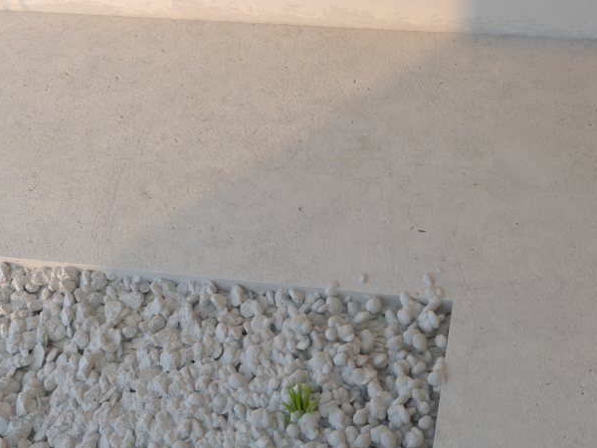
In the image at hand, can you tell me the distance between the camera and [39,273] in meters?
2.42

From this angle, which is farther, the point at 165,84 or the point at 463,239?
the point at 165,84

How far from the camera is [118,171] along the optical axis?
2620 millimetres

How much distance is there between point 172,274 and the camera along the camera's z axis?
7.65 ft

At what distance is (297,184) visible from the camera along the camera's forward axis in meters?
2.50

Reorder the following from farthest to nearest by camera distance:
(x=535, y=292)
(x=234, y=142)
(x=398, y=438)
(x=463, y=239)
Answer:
(x=234, y=142), (x=463, y=239), (x=535, y=292), (x=398, y=438)

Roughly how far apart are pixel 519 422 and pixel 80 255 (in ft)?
4.08

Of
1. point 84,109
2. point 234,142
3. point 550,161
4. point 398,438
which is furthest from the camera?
point 84,109

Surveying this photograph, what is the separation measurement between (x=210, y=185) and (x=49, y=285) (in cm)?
52

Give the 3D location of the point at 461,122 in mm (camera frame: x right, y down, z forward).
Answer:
(477, -294, 2596)

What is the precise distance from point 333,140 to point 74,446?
1.13 m

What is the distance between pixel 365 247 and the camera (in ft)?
7.59

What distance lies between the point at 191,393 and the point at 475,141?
1095mm

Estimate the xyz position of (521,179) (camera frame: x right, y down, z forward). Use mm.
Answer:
(615, -122, 2414)

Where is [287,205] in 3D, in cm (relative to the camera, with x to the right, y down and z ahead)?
(-3, -5, 245)

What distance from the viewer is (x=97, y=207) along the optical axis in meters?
2.53

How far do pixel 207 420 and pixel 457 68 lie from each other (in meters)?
1.39

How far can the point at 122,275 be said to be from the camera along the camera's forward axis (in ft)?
7.82

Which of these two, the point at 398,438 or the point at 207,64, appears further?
the point at 207,64

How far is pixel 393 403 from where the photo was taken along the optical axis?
1975mm

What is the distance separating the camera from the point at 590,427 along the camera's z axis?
1.87 metres

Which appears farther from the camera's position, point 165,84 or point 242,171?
point 165,84

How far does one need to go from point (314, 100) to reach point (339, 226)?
1.74 ft
